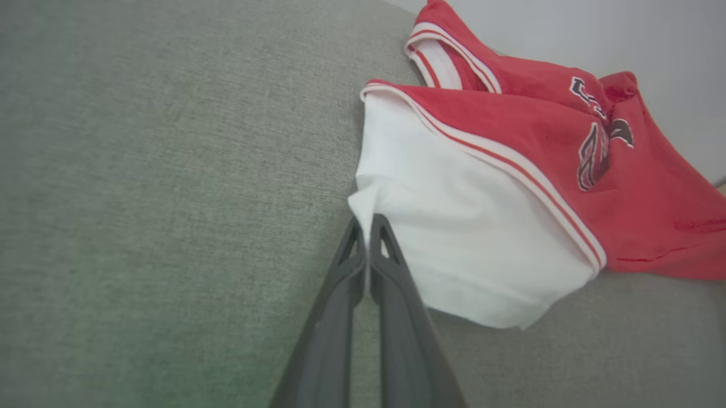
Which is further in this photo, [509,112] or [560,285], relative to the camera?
[509,112]

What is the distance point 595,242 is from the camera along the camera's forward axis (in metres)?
0.14

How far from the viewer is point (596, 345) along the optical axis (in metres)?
0.15

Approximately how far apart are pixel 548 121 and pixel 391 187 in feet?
0.41

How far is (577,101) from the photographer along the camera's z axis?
22.6cm

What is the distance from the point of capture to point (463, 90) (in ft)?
0.56

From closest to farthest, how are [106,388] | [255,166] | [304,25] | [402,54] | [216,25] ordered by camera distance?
[106,388] → [255,166] → [216,25] → [304,25] → [402,54]

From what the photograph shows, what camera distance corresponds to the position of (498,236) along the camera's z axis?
14.0 cm

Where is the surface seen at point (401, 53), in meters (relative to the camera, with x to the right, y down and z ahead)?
(0.031, -0.134, 0.222)

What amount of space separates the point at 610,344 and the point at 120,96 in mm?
287

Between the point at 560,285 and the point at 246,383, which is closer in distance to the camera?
the point at 246,383

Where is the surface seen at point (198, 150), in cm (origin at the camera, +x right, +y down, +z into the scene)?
(-7.1, -2.9, 11.6)

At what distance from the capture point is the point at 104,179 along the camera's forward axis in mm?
99

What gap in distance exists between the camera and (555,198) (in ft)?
0.47

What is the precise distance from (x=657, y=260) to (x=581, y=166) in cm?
8.8

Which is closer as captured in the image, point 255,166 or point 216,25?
point 255,166

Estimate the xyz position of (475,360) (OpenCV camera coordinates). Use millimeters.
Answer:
(52, 67, 124)

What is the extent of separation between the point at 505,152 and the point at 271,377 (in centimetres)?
15.6

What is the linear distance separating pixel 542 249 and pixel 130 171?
193 mm

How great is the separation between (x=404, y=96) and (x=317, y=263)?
4.17 inches

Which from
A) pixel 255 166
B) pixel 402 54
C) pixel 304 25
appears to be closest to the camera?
pixel 255 166

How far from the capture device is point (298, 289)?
0.355 feet

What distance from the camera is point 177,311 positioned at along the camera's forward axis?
0.305 feet
